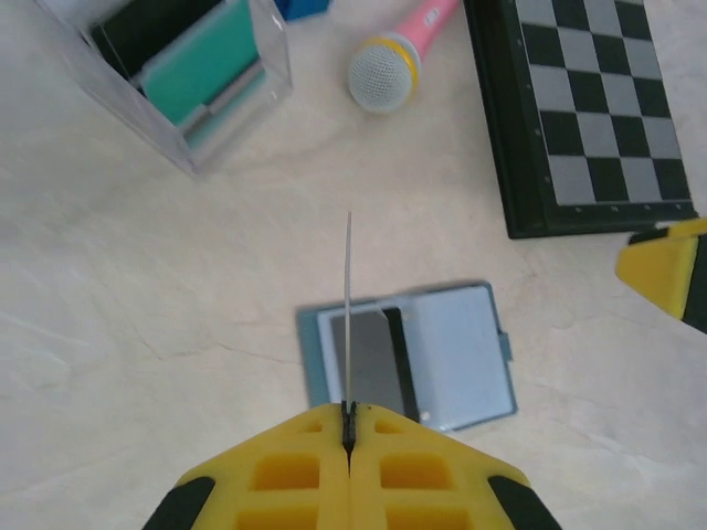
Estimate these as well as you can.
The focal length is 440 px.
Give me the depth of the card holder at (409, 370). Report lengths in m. ~0.31 m
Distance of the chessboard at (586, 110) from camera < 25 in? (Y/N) Y
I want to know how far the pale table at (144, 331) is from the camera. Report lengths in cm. ~26 cm
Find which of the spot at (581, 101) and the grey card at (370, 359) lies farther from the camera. The spot at (581, 101)
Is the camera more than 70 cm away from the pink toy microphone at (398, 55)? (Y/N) N
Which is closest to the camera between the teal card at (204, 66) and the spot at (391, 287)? The teal card at (204, 66)
